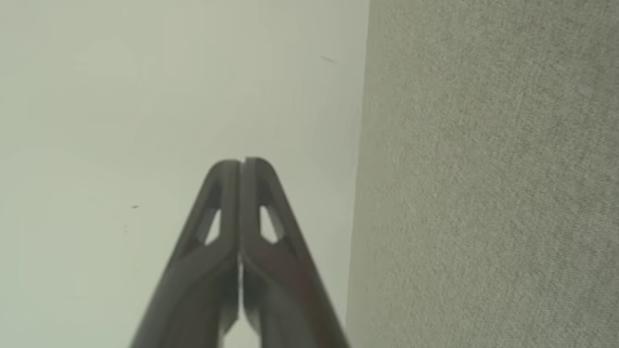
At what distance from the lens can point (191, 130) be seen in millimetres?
618

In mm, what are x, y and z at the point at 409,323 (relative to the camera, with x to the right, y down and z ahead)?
(63, 96, 351)

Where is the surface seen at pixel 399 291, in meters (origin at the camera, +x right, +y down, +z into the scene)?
(0.060, 0.079, 0.368)

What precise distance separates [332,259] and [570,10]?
55.9 centimetres

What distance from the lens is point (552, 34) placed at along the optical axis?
0.202 m

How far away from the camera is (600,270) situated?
185 millimetres

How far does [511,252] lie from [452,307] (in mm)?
67

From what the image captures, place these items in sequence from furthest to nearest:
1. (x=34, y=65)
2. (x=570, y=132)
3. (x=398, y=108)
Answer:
(x=34, y=65) > (x=398, y=108) > (x=570, y=132)

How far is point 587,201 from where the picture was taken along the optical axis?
18.9cm

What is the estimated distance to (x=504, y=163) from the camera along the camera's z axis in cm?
23.6

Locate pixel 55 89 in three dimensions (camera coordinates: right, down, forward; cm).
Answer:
(-28.5, -9.5, 57.5)

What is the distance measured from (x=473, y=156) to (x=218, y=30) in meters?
0.390

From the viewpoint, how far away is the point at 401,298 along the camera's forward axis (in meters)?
0.364

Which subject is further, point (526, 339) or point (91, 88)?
point (91, 88)

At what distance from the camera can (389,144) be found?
0.389 metres

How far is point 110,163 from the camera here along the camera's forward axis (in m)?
0.618

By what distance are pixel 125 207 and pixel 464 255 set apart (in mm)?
477

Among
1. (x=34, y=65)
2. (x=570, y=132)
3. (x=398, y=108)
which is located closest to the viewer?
(x=570, y=132)

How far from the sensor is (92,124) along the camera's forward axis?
0.597 meters

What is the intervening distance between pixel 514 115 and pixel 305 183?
45.3 centimetres

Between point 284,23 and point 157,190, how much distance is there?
9.88 inches

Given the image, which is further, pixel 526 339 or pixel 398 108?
pixel 398 108
